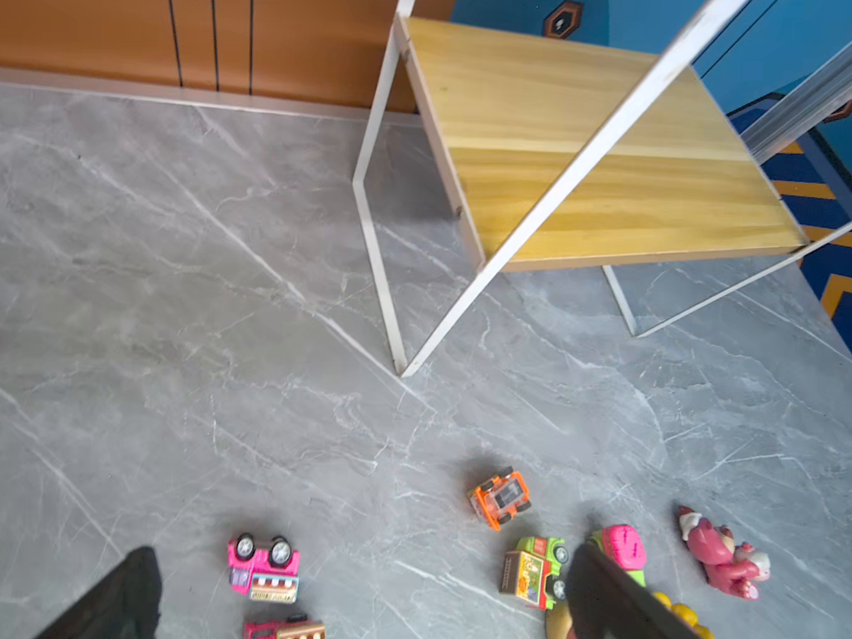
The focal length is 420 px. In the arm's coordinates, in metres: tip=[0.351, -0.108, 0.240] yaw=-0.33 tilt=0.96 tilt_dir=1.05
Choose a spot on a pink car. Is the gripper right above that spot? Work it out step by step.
Pink car: at (263, 577)
Where the gripper would land: (283, 564)
Gap right in the image ~ -0.011 m
Gap up in the image ~ -0.007 m
Image right, in the arm's axes = (cos(yaw), sin(yaw)) = (cos(-0.33), sin(-0.33)) = (0.946, -0.324)
Image up, in the arm's axes = (-sin(yaw), cos(yaw)) = (0.324, 0.946)
Move = gap right * image right + gap up * image up = -0.011 * (0.946, -0.324) + (-0.007) * (0.324, 0.946) = (-0.013, -0.003) m
Goal = tip + move = (0.351, -0.108) + (-0.013, -0.003) = (0.338, -0.111) m
Length of the move = sqrt((-0.013)**2 + (-0.003)**2) = 0.013 m
Lined up (within 0.02 m)? 0.013 < 0.02, so yes
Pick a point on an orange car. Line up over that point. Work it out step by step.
Orange car: at (501, 497)
Where the gripper would land: (283, 564)
Gap right in the image ~ 0.160 m
Gap up in the image ~ 0.040 m
Image right, in the arm's axes = (cos(yaw), sin(yaw)) = (cos(-0.33), sin(-0.33)) = (0.946, -0.324)
Image up, in the arm's axes = (-sin(yaw), cos(yaw)) = (0.324, 0.946)
Move = gap right * image right + gap up * image up = 0.160 * (0.946, -0.324) + 0.040 * (0.324, 0.946) = (0.164, -0.014) m
Goal = tip + move = (0.351, -0.108) + (0.164, -0.014) = (0.515, -0.122) m
Length of the move = sqrt(0.164**2 + (-0.014)**2) = 0.165 m
Already lined up (within 0.02 m)? 0.165 >= 0.02, so no
